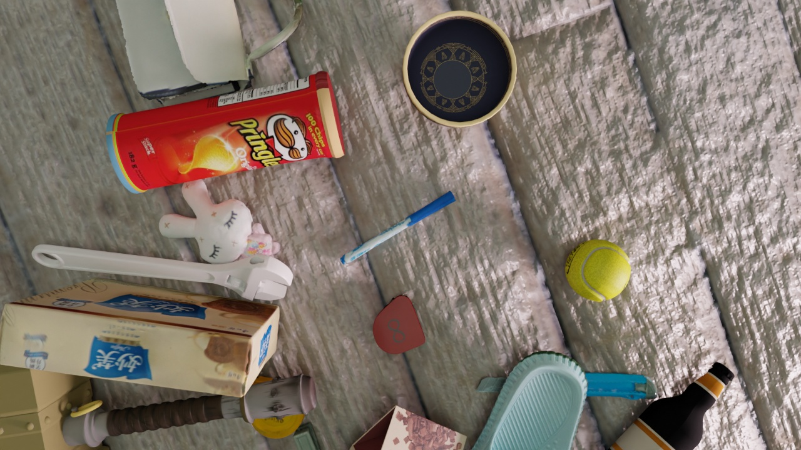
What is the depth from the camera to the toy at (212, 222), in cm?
60.4
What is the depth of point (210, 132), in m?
0.53
